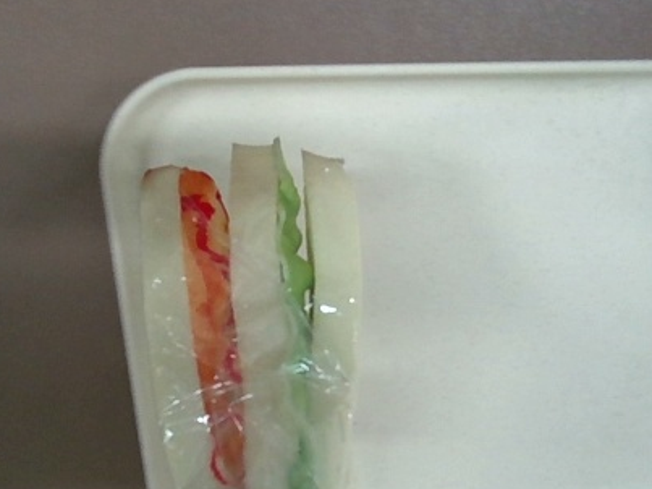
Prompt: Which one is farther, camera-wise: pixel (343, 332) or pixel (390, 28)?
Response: Pixel (390, 28).

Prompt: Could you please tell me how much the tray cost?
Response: I'm sorry, but the tray's price can't be told from the photo.

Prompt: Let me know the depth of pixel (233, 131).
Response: Approx. 216 millimeters.

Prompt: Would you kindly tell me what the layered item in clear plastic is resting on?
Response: It is resting on the pale, cream-coloured tray.

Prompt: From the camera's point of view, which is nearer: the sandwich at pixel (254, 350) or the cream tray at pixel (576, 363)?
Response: The sandwich.

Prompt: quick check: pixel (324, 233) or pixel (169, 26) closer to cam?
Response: Pixel (324, 233).

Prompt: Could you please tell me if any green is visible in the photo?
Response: Yes, there is.

